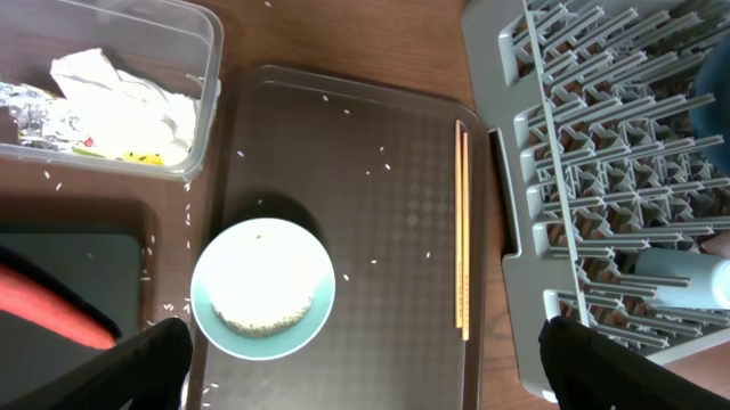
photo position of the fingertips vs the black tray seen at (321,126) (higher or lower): Lower.
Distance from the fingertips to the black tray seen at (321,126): 32.5 centimeters.
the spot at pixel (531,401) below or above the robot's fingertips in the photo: Below.
